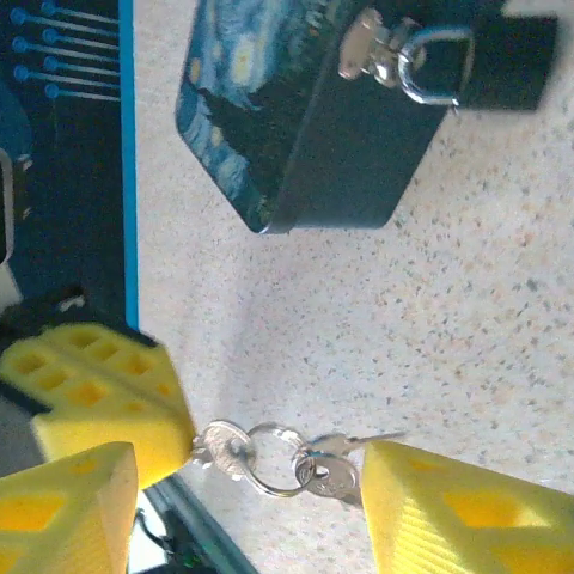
Input: Tell me whether the padlock at 468,62 is above or below the gripper axis in the wrist view, and how far.
Output: 7.2 cm up
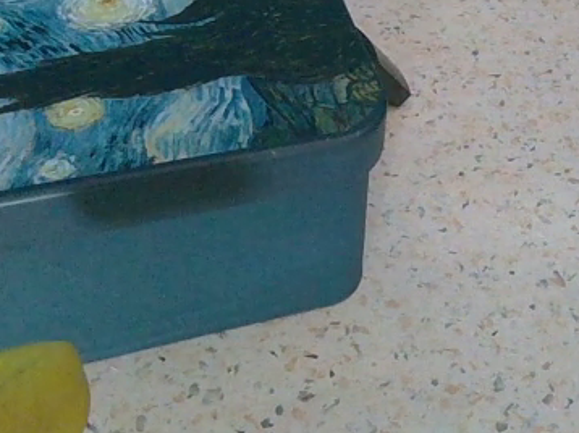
Input: Tell me whether the swirl-painted box at 112,88 is above or below the gripper axis in the wrist view, and how far.
Output: 2.2 cm up
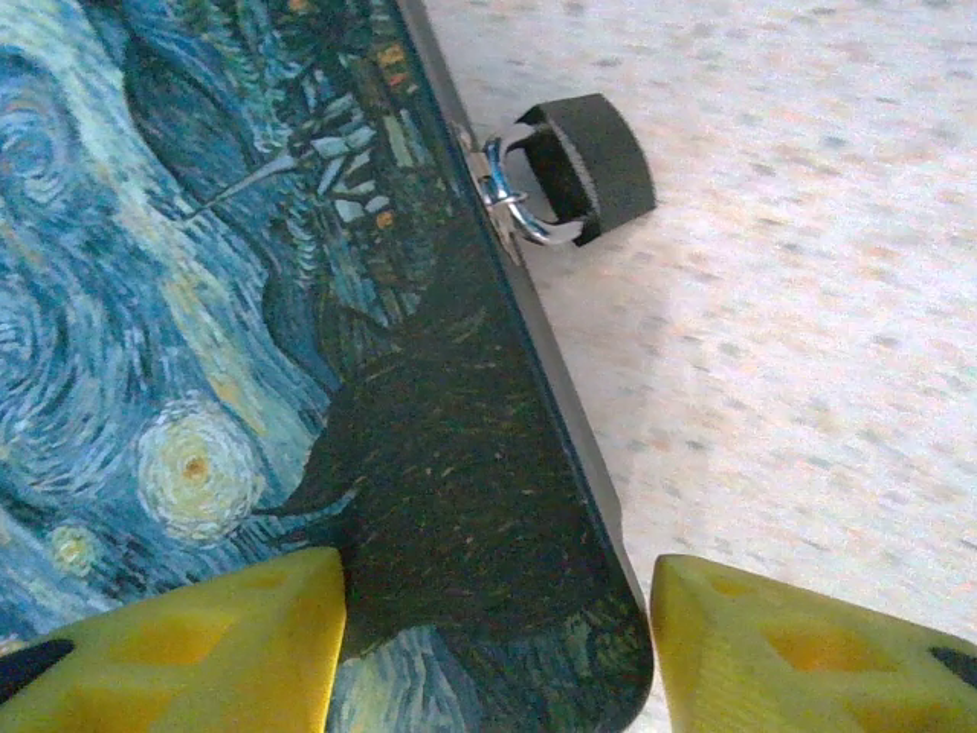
Input: Tell me whether the swirl-painted box at 185,307 is above or below the gripper axis in the wrist view, and how far.
Output: 3.9 cm up
